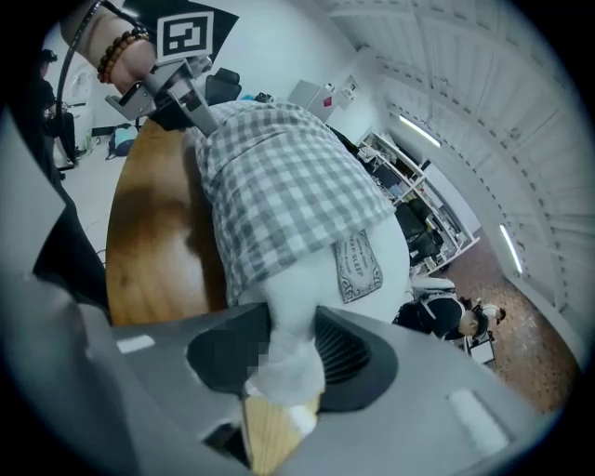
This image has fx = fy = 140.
camera-to-spot at pixel <387, 124> distance: 9.8 feet
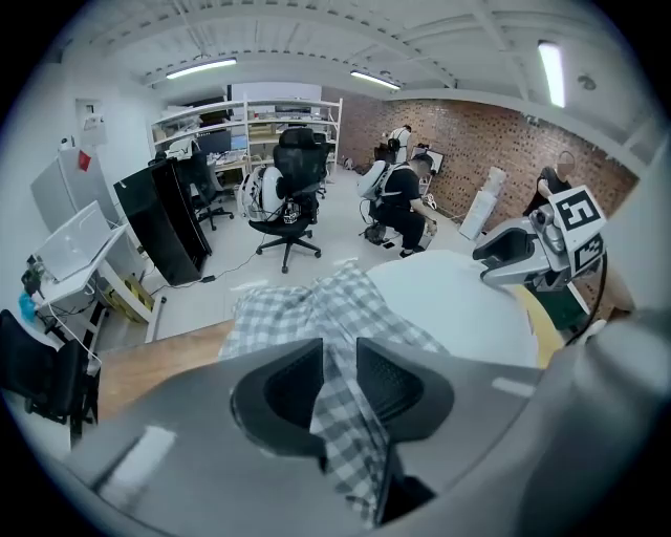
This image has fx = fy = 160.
camera-to-spot at pixel <244, 125> distance: 6.7 feet
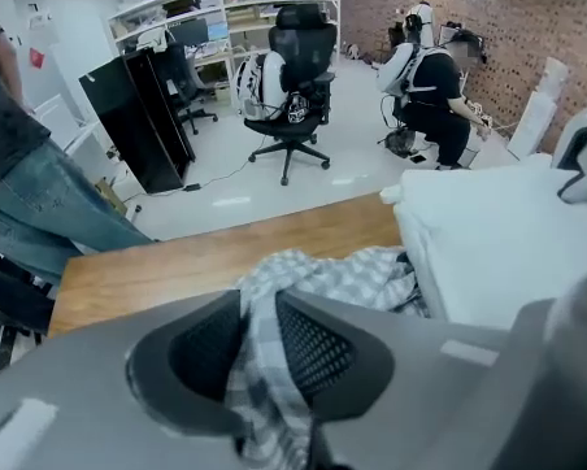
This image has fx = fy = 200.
camera-to-spot at pixel <224, 104> distance: 7.2 feet
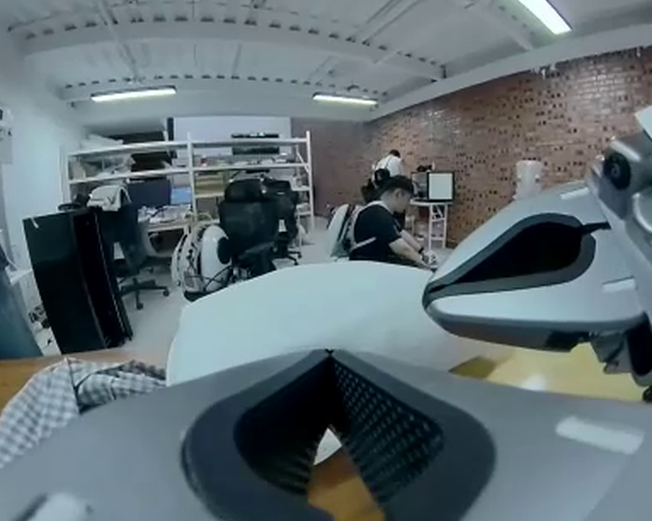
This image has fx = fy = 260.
camera-to-spot at pixel <491, 51> distance: 8.1 feet
